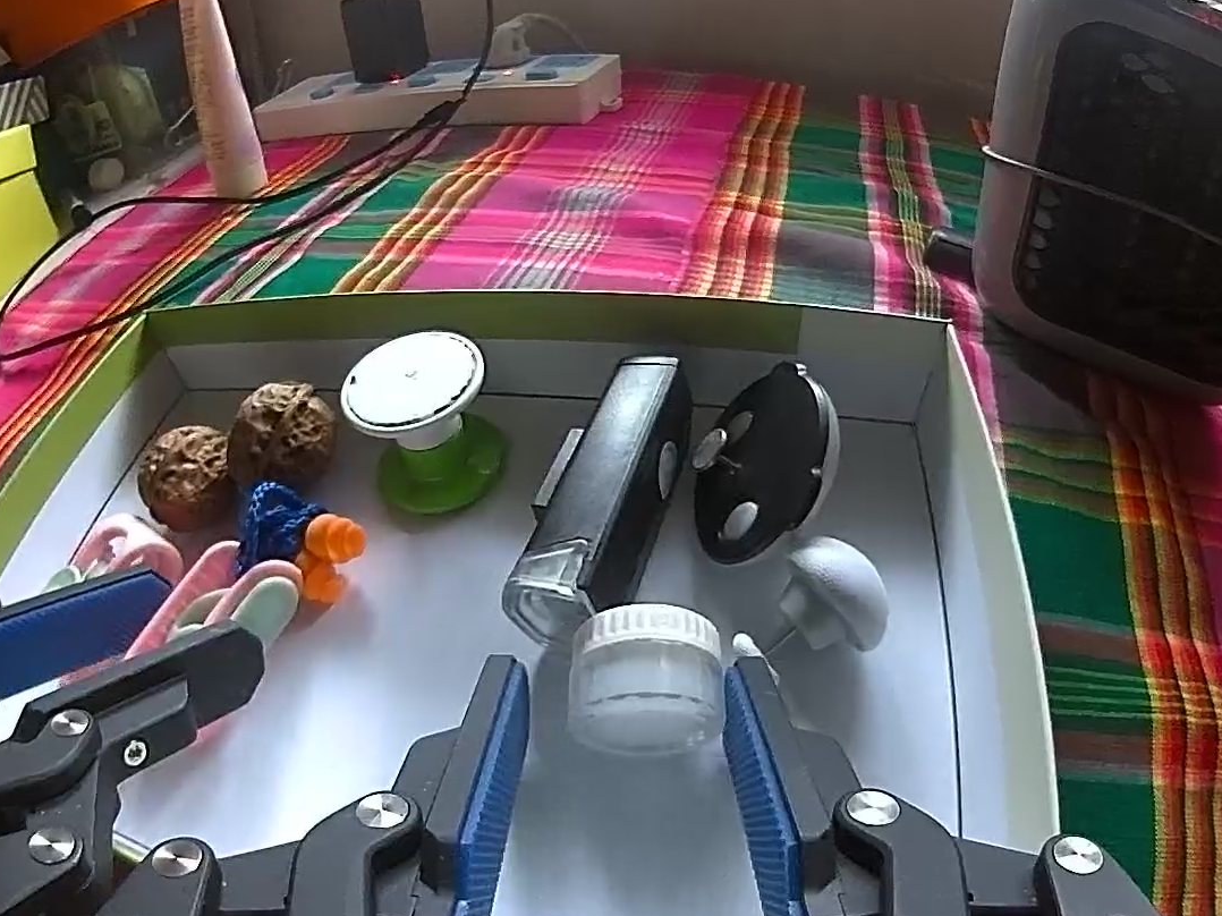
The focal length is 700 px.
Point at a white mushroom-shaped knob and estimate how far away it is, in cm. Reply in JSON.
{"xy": [834, 593], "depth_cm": 12.1}
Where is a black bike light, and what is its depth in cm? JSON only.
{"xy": [611, 494], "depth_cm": 13.2}
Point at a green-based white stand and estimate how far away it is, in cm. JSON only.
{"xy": [426, 421], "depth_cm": 14.3}
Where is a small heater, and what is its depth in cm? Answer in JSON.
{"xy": [1157, 185], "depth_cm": 13.8}
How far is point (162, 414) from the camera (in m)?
0.198
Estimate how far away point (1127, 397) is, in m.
0.185
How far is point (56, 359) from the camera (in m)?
0.244
